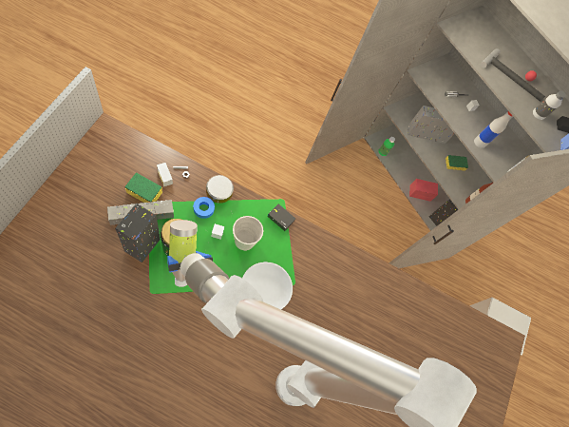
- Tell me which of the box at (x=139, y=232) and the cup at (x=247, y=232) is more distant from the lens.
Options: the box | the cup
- the cup
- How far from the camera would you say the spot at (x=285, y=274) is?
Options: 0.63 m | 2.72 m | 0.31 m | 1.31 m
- 1.31 m
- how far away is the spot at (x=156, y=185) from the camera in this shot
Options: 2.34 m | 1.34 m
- 1.34 m
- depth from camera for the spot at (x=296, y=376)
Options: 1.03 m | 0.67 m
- 1.03 m
